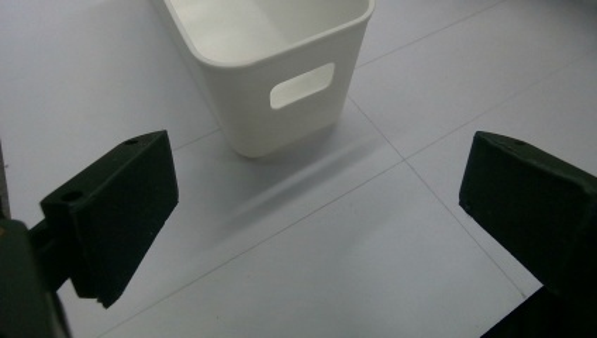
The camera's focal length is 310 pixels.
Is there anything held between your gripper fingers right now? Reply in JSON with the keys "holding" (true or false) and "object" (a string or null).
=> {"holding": false, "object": null}
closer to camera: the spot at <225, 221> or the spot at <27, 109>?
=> spot at <225, 221>
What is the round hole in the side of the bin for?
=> The opening isn't round; it's an elongated slot, likely a handle.
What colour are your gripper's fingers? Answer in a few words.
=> Black or very dark.
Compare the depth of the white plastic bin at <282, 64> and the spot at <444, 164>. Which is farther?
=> spot at <444, 164>
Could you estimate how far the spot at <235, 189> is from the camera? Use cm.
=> 20.8
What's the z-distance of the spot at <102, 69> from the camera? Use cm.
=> 26.1
